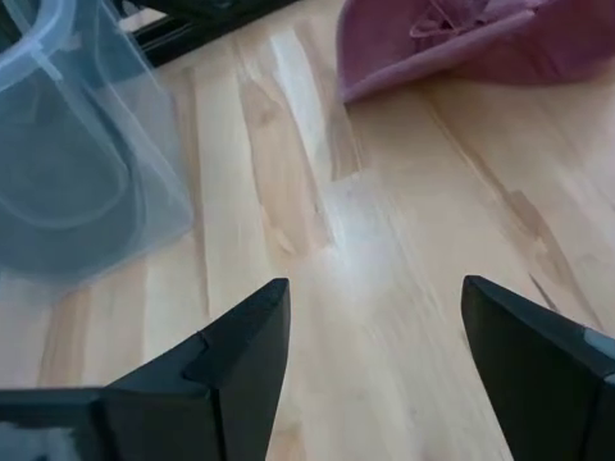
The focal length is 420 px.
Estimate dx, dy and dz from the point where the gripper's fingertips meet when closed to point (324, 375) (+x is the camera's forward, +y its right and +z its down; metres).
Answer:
(0.102, -0.011, 0.055)

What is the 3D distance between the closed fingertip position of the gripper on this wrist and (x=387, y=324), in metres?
0.111

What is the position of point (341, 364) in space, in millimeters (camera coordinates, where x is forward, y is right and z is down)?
(210, 18, 68)

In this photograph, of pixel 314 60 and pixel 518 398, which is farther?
pixel 314 60

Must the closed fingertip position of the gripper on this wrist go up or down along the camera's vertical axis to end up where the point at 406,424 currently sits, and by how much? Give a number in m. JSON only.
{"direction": "down", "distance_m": 0.069}

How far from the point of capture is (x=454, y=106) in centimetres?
28.1

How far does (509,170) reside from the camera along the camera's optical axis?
235 mm

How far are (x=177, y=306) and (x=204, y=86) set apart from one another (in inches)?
9.72

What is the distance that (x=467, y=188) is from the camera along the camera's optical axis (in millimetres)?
239

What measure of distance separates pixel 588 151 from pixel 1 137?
31.3 cm

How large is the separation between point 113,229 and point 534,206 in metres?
0.267

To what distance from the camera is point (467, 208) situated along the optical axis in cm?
23.2

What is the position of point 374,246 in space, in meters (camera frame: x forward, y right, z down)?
(0.242, 0.040, 0.009)

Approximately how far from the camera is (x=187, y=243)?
30.3 centimetres

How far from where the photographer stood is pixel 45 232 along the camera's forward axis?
0.284 meters

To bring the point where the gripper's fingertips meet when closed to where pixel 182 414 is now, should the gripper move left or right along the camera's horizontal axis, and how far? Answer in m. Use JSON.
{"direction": "left", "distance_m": 0.034}

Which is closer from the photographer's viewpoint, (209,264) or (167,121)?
(209,264)

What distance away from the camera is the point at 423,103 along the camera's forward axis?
11.59 inches

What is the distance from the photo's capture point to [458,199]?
0.238 metres

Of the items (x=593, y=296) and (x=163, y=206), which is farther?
(x=163, y=206)

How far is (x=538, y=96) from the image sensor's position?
0.258 metres

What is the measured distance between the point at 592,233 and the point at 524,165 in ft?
0.185

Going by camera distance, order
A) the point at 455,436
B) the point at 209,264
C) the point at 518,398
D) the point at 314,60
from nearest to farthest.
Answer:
the point at 518,398 → the point at 455,436 → the point at 209,264 → the point at 314,60

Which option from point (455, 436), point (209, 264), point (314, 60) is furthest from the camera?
point (314, 60)

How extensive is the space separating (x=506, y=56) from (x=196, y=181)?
24.0 cm

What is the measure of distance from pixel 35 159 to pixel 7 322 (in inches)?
6.15

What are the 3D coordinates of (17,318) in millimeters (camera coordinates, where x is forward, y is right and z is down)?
(324, -212, 65)
